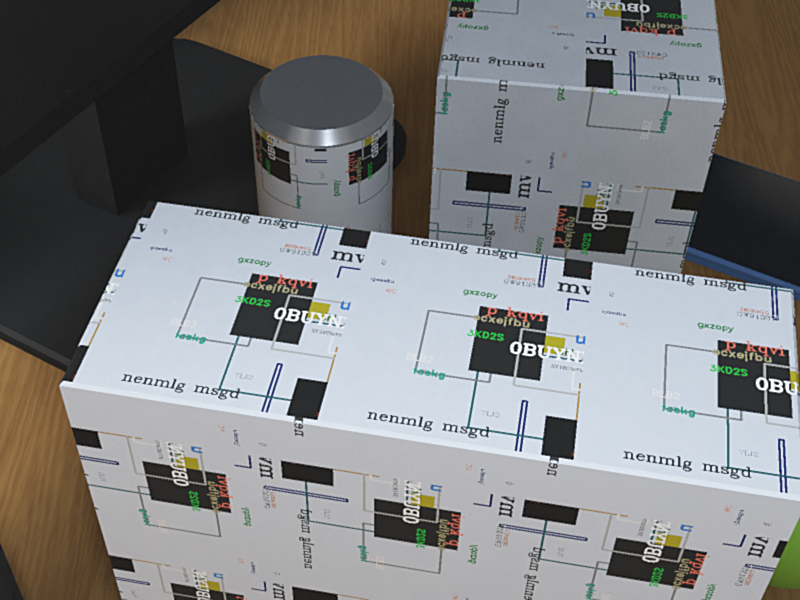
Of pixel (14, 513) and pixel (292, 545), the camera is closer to pixel (292, 545).
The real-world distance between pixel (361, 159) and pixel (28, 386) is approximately 0.187 meters.
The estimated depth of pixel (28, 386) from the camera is 0.515 meters.
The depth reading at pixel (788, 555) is 0.418 meters.
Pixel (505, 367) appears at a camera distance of 0.259 meters.
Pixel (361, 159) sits 0.437 meters from the camera.
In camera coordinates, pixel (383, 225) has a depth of 0.473 meters.
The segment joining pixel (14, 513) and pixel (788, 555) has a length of 0.290 meters.
